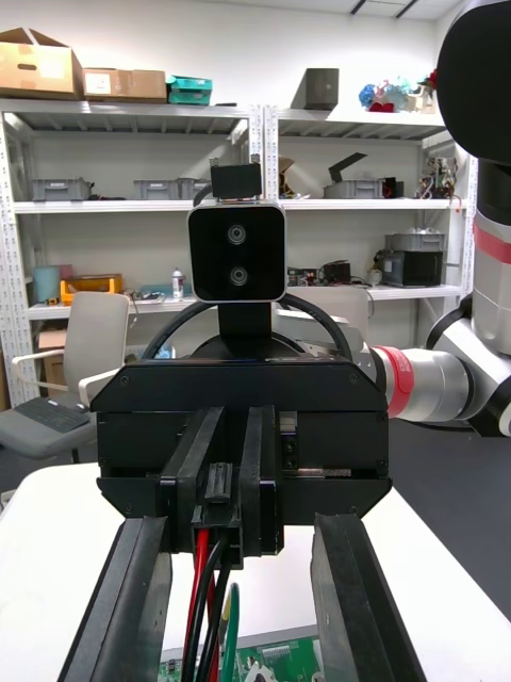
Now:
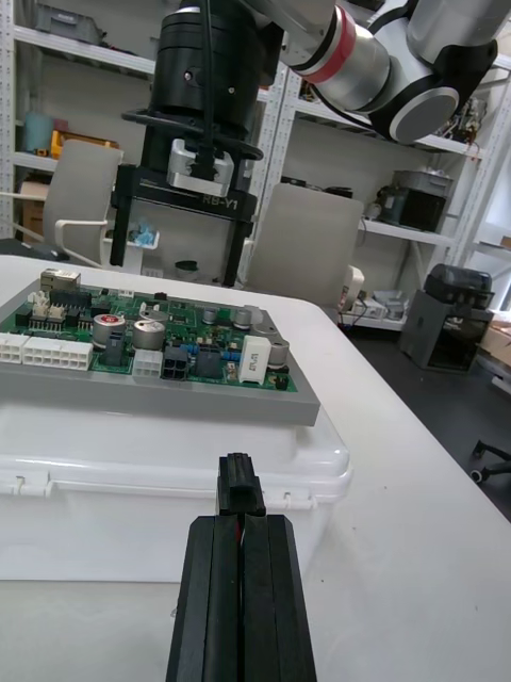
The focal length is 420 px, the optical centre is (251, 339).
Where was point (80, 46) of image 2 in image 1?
[73, 204]
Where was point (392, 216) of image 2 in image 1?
[394, 279]
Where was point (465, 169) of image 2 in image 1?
[453, 221]
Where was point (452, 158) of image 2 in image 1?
[436, 212]
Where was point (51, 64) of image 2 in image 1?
[50, 221]
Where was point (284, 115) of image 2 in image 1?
hidden
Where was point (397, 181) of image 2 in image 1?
[390, 245]
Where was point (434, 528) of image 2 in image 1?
out of view
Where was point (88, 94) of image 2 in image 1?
[86, 237]
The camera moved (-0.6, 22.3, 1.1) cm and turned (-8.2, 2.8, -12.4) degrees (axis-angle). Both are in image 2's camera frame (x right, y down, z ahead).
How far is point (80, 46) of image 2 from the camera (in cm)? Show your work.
Match in image 1: (73, 204)
Lens distortion: too large to triangulate
Estimated depth ≈ 213.1 cm
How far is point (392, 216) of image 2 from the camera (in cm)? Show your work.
Match in image 1: (394, 279)
Lens distortion: small
Without the rotation = (394, 279) rotated by (8.2, -2.8, 12.4) degrees = (391, 249)
Parallax in y = 249 - 216 = 33 px
Pixels from centre = 249 - 339 = -90 px
Depth = (focal length · move down - pixels from centre · move ahead) / parallax = (420 · 22.3 - (-90) · 1.1) / 33 = (9366 - (-99)) / 33 = 9465 / 33 = 286.8 cm
